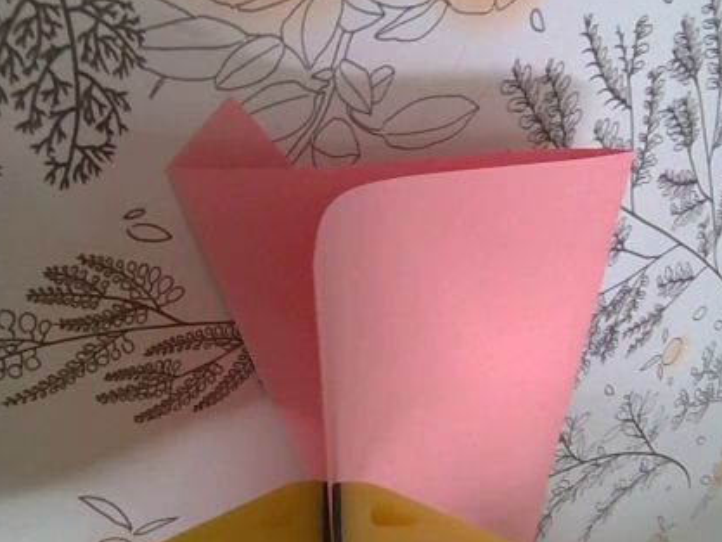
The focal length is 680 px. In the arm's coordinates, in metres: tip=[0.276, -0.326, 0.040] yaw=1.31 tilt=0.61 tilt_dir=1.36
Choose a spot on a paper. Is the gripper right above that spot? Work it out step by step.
Paper: pixel (445, 283)
Where the gripper would land: (245, 425)
Offset right in the picture ≈ 0.033 m
Offset up in the picture ≈ 0.021 m
Picture right, in the arm's axes = (cos(yaw), sin(yaw)) = (cos(1.31), sin(1.31)) = (0.258, 0.966)
Picture up, in the arm's axes = (-sin(yaw), cos(yaw)) = (-0.966, 0.258)
Move = offset right * picture right + offset up * picture up = 0.033 * (0.258, 0.966) + 0.021 * (-0.966, 0.258) = (-0.012, 0.037) m
Target = tip + move = (0.276, -0.326) + (-0.012, 0.037) = (0.264, -0.289) m
Length of the move = sqrt((-0.012)^2 + 0.037^2) = 0.039 m
Lined up (within 0.02 m)? 0.039 >= 0.02, so no
